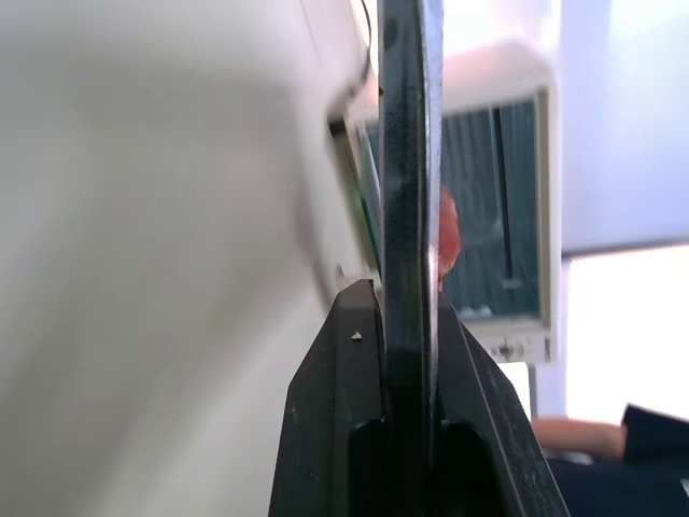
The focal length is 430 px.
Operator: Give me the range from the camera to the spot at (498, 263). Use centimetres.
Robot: 44.4
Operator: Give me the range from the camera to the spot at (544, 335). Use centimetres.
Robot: 45.2
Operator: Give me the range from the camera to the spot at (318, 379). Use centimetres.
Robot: 6.7
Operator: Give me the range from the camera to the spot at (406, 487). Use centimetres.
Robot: 6.2
